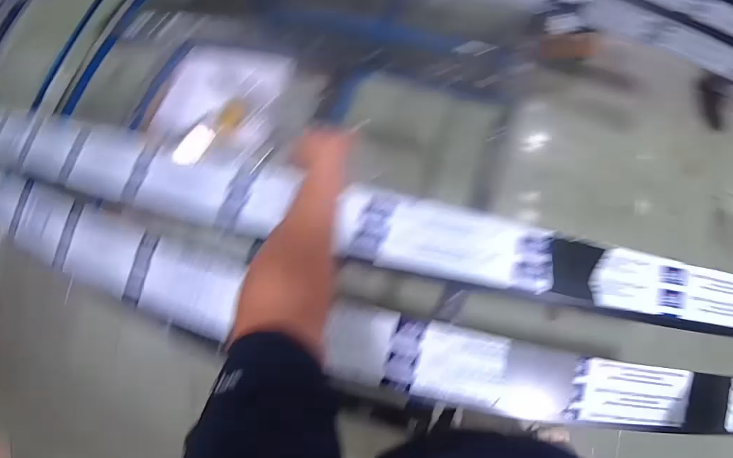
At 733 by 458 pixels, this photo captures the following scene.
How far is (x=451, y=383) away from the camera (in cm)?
58.4

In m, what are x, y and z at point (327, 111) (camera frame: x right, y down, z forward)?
(-0.088, -0.241, 0.891)

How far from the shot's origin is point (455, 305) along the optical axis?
67.8cm

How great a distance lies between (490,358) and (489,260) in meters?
0.149

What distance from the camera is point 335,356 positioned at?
0.618m

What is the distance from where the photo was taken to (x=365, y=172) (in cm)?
149.6

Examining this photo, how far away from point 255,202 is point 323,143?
192 millimetres

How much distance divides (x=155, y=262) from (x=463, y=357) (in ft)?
1.798

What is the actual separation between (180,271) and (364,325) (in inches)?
13.39

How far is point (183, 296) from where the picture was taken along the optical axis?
70.0 centimetres

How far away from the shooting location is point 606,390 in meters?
0.548

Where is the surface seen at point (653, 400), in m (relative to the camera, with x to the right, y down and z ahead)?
(0.418, 0.268, 0.518)

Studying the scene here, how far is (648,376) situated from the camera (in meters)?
0.533

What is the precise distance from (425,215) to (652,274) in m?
0.387

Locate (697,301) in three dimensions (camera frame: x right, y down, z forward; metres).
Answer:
(0.535, 0.124, 0.557)

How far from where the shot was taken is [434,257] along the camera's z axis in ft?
2.148

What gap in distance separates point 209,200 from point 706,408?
35.79 inches

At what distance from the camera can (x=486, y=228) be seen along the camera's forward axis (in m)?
0.665
